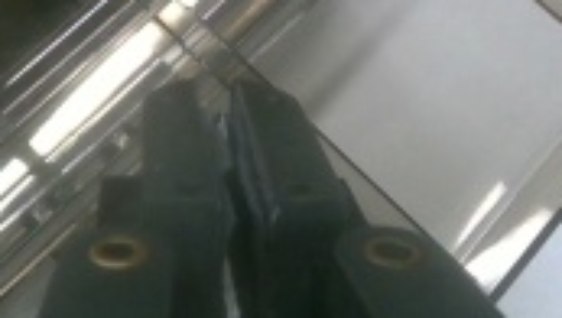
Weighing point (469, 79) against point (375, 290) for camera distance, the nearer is point (375, 290).
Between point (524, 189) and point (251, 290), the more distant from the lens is point (524, 189).
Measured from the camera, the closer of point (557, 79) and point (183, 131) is point (183, 131).
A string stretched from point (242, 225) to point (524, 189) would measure 17.8 cm.
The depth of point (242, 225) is 8.8 cm.
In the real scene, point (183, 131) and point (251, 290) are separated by 2.4 cm, point to point.
